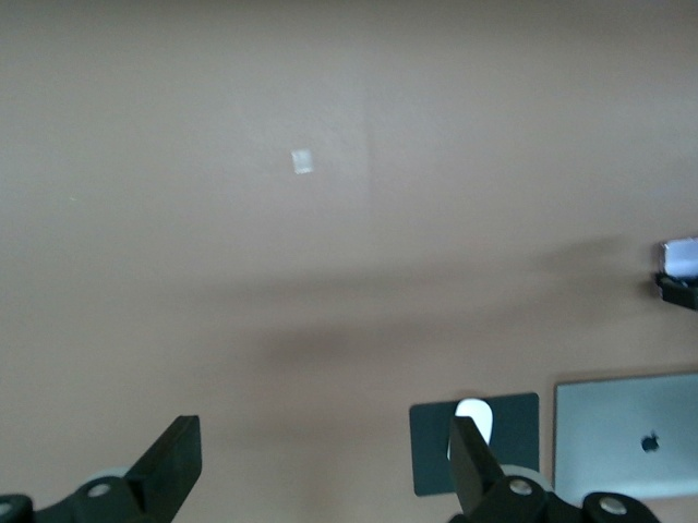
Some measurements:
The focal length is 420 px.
Using depth, how far is point (211,497) from point (39,352)? No need to be exact. ~0.34 m
What's the distance between point (190,500) and point (298,180)? No need to be exact. ~0.54 m
Find the distance between point (298,180) and the camera. No need to be exact. ~0.60 m
